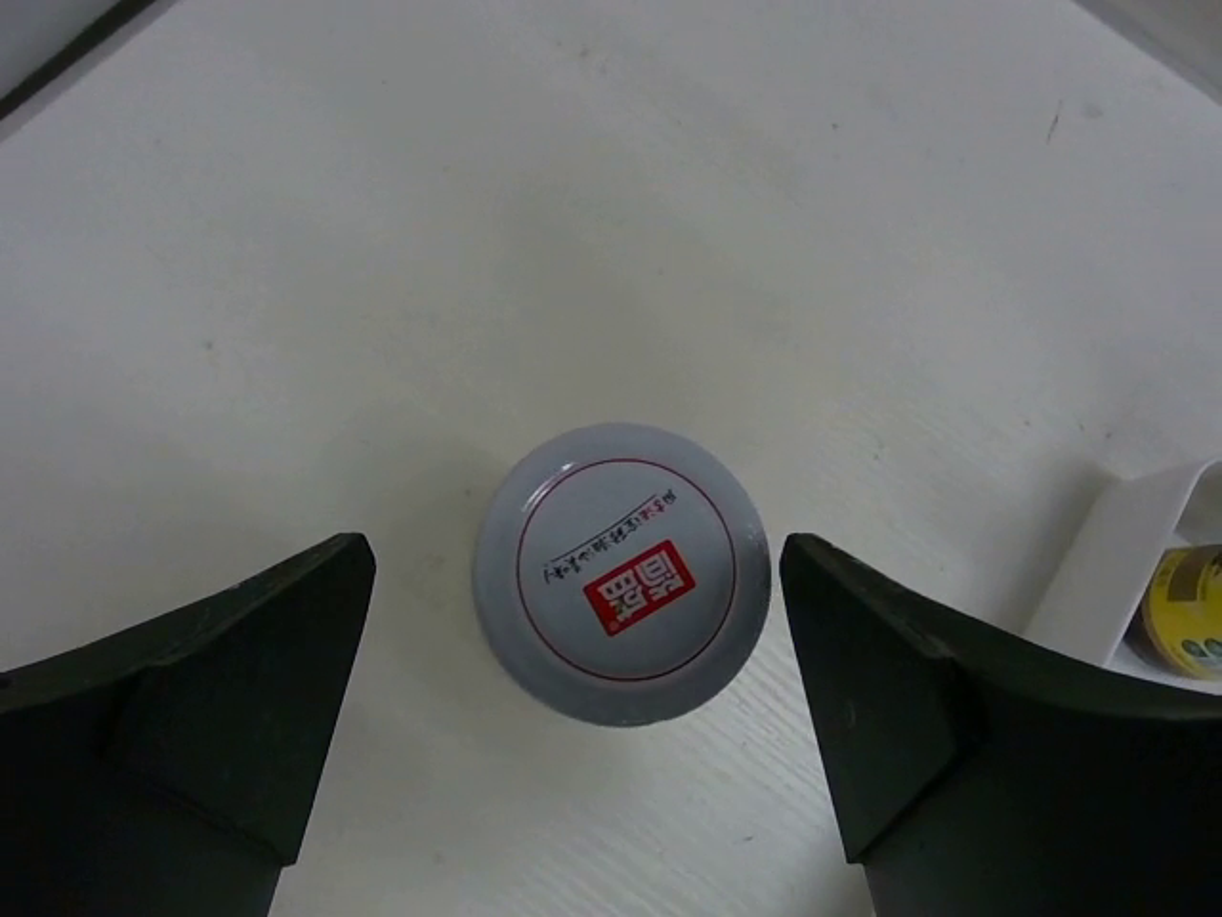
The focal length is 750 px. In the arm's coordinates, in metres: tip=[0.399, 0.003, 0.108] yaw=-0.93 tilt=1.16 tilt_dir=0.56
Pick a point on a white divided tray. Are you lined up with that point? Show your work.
White divided tray: at (1152, 514)
Spot straight below the gripper: (573, 552)
Offset right in the image ≈ 0.193 m
Offset up in the image ≈ 0.025 m
Image right, in the arm's axes = (cos(yaw), sin(yaw)) = (cos(-0.93), sin(-0.93)) = (0.598, -0.802)
Image up, in the arm's axes = (-sin(yaw), cos(yaw)) = (0.802, 0.598)
Move = offset right × image right + offset up × image up = 0.193 × (0.598, -0.802) + 0.025 × (0.802, 0.598) = (0.135, -0.140) m
Goal = tip + move = (0.399, 0.003) + (0.135, -0.140) = (0.534, -0.137) m
Length of the move = √(0.135² + (-0.140)²) = 0.194 m
Lined up (within 0.02 m)? 0.194 ≥ 0.02, so no
